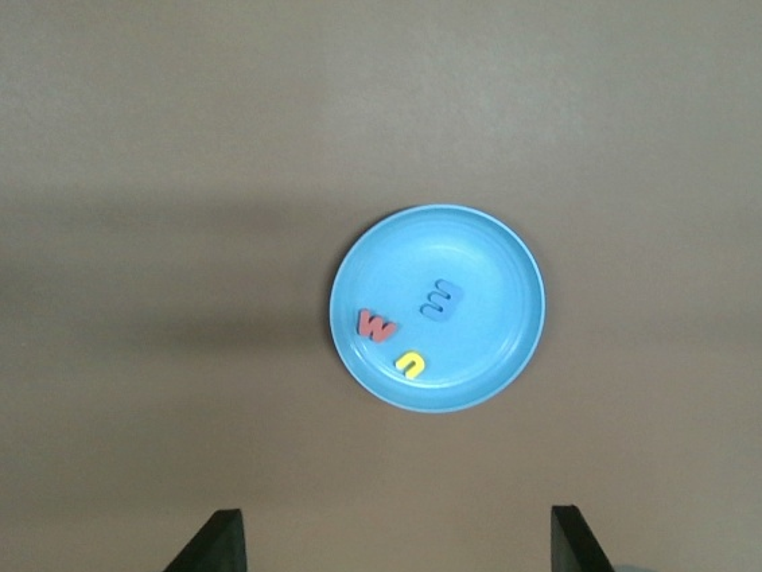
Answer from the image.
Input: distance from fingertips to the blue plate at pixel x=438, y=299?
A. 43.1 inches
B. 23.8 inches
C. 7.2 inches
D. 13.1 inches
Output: D
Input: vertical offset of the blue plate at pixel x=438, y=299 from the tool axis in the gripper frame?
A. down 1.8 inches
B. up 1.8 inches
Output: B
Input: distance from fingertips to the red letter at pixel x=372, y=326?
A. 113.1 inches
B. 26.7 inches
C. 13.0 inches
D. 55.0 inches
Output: C
